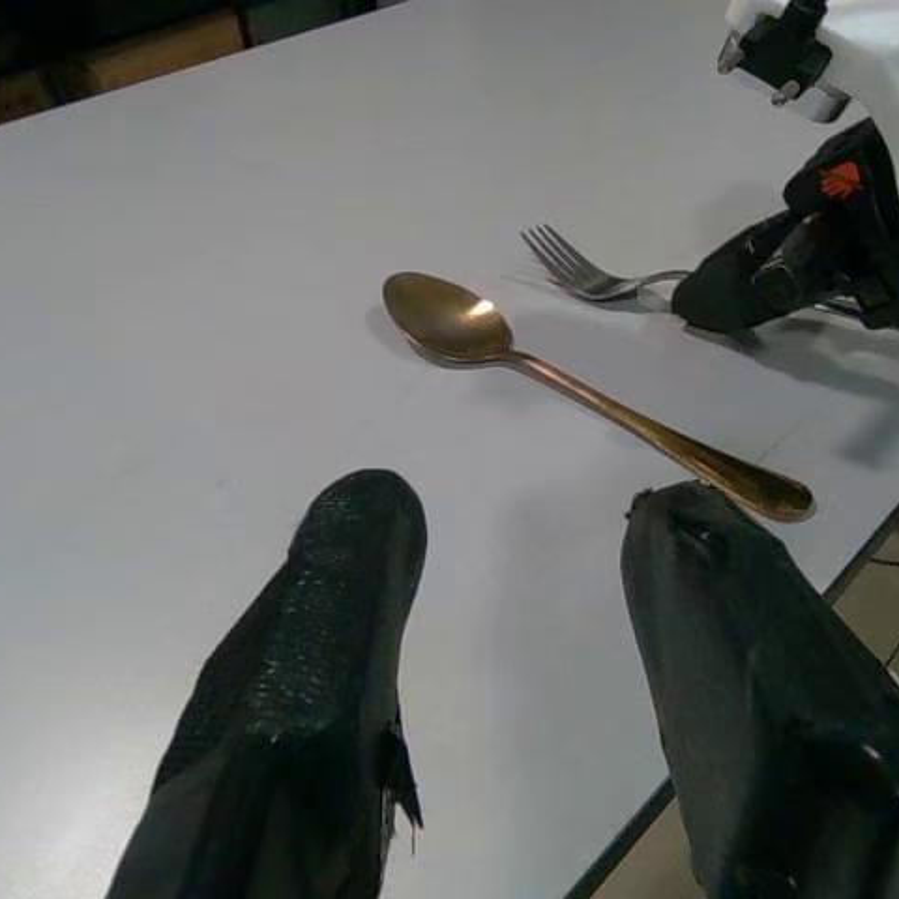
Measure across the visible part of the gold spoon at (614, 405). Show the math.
Actual span ≈ 18.8 cm
Edges: (385, 290), (812, 504)
Span in pixels = √((812 - 385)² + (504 - 290)²) = 478 px
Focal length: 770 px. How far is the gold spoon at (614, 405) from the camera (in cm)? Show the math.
Depth = focal length × actual span / span in pixels = 770 × 18.8 / 478 = 30.3 cm
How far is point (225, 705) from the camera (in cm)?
5.9
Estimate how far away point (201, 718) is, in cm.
6.0
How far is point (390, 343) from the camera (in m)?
0.320
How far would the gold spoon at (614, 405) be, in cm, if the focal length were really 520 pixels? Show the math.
Depth = focal length × actual span / span in pixels = 520 × 18.8 / 478 = 20.5 cm
